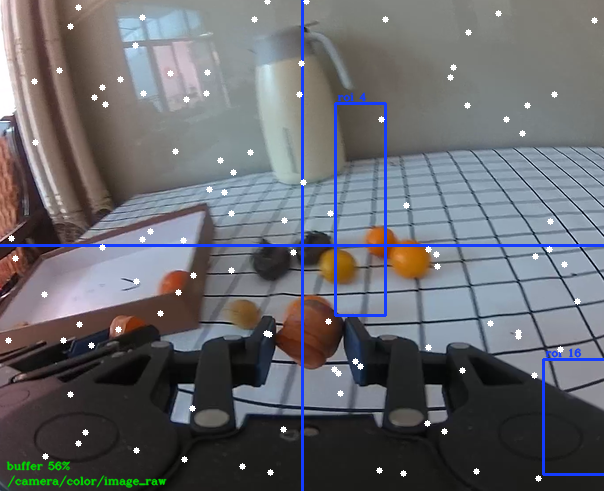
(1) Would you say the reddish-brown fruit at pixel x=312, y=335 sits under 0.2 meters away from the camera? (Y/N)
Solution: Y
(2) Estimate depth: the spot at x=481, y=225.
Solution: roughly 0.334 meters
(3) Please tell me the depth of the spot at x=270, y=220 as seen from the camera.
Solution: roughly 0.462 meters
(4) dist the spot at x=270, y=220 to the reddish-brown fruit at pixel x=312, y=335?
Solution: roughly 0.345 meters
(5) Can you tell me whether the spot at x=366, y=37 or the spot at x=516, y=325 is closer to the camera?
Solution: the spot at x=516, y=325
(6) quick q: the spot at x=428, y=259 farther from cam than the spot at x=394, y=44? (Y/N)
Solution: N
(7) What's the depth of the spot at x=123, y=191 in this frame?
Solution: roughly 0.796 meters
